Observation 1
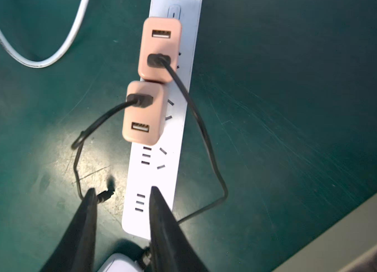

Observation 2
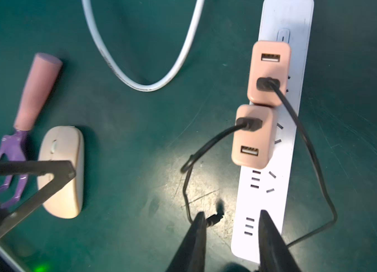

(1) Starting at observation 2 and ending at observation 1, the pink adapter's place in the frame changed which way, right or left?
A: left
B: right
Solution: A
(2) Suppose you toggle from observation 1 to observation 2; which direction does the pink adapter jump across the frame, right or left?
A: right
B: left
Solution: A
